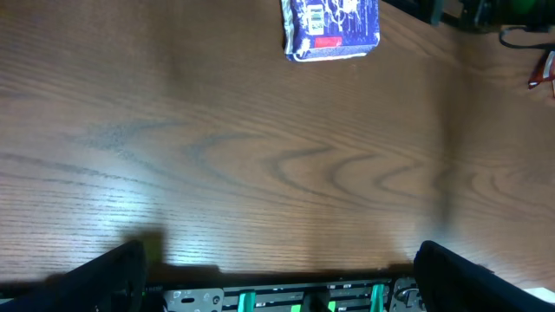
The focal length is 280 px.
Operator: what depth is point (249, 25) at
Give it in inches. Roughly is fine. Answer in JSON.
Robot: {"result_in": 14}
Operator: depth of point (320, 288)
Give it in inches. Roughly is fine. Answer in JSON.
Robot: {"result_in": 17}
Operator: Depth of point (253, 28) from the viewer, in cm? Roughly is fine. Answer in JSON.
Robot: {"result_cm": 36}
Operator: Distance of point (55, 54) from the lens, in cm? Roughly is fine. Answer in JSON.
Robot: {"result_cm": 28}
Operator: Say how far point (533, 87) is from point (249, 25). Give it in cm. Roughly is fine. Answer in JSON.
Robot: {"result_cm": 65}
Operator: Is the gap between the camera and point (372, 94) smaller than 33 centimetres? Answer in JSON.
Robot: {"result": false}
